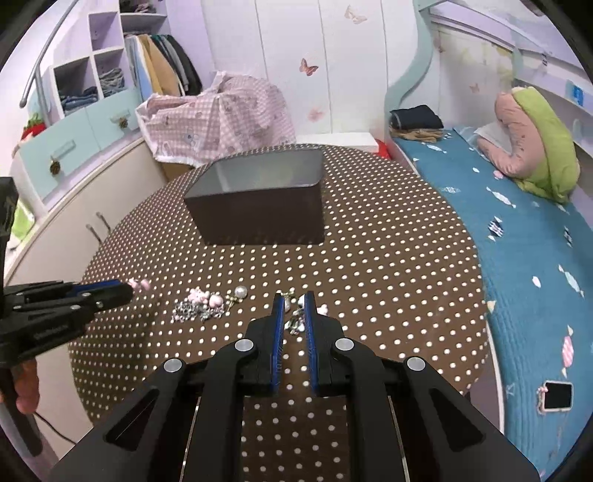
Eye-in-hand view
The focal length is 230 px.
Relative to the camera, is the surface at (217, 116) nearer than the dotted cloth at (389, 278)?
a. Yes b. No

b.

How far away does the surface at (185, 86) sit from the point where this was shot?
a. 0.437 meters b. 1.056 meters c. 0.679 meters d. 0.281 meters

b.

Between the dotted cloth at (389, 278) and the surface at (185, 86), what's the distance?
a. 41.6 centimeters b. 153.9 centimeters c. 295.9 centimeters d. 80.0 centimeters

b.

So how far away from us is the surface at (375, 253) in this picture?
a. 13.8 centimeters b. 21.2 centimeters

b.

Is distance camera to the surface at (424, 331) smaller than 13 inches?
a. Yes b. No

a.

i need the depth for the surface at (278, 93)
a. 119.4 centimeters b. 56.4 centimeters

a.

